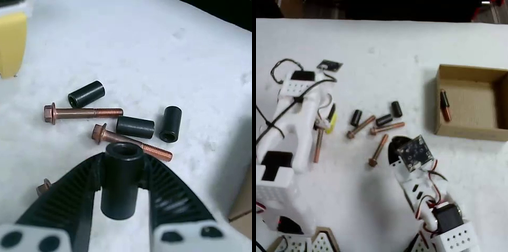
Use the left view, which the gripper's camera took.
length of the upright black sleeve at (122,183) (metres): 0.043
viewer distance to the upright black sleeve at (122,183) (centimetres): 12.3
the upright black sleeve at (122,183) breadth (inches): 0.7
